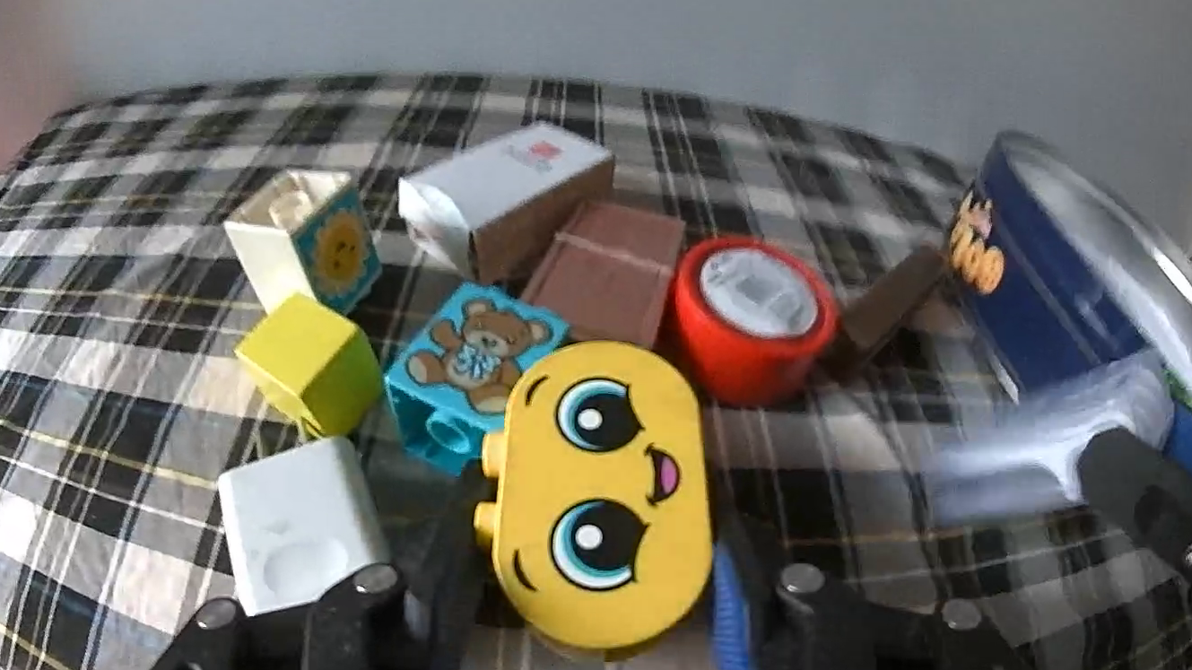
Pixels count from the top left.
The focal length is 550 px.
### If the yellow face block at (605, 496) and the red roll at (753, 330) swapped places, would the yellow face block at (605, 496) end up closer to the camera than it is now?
no

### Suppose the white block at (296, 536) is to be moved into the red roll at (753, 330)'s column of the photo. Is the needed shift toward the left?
no

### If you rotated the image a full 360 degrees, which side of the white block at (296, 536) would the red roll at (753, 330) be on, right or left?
right

